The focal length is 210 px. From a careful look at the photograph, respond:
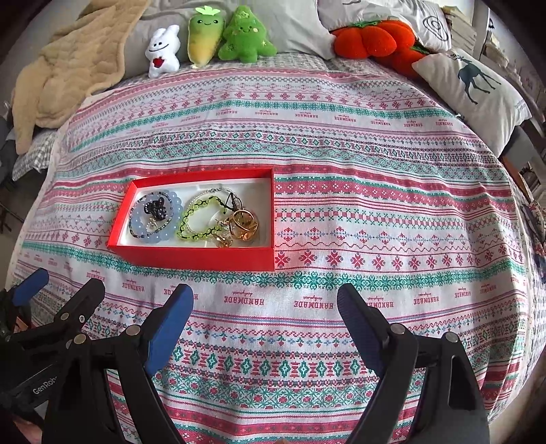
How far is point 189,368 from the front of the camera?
0.168 metres

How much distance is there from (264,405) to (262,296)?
109 millimetres

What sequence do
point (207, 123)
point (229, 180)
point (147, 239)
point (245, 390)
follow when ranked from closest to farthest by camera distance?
point (245, 390) → point (147, 239) → point (229, 180) → point (207, 123)

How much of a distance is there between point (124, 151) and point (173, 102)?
15.8 centimetres

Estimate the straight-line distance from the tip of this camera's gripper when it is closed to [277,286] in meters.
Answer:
0.080

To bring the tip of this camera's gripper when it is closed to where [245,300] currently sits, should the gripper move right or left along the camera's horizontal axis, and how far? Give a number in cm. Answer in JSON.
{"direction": "left", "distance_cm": 2.3}

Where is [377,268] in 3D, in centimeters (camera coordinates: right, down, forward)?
(12.5, 4.3, 21.3)

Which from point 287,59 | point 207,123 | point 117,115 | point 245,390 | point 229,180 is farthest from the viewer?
point 287,59

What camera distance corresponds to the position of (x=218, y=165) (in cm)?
28.2

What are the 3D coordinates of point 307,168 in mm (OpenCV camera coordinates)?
(54, -83, 269)

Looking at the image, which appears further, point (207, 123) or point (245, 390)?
point (207, 123)

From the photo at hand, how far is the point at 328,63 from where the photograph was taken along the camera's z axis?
0.534 meters

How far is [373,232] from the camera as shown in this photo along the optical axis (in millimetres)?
231

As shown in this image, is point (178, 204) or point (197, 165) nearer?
point (178, 204)

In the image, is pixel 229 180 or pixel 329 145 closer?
pixel 229 180

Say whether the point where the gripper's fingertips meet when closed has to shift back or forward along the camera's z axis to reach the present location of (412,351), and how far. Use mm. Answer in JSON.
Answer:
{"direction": "back", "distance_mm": 74}

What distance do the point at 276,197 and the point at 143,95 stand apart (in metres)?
0.437

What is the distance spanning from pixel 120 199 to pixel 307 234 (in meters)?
0.283

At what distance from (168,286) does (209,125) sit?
26.6 centimetres

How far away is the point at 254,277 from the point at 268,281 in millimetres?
15

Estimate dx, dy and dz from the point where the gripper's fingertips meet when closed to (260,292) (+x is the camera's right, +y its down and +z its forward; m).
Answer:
(-0.008, 0.024, 0.073)

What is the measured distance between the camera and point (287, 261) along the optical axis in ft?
0.733

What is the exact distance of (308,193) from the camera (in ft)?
0.862

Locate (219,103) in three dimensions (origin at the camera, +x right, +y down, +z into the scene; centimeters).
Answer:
(-9.1, -24.3, 34.1)

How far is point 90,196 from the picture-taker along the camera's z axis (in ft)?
0.867

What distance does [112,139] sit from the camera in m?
0.342

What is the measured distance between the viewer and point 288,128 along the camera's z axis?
321 millimetres
